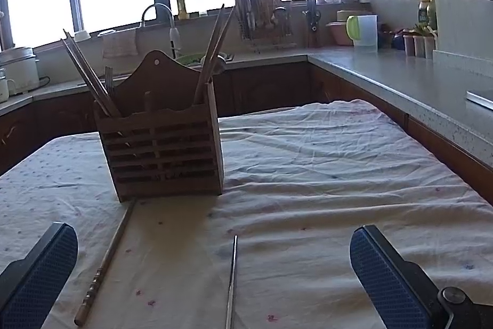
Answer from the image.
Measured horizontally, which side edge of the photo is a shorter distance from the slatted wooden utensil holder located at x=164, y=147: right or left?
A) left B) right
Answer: A)
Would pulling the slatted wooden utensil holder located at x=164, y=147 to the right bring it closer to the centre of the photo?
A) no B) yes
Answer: B)
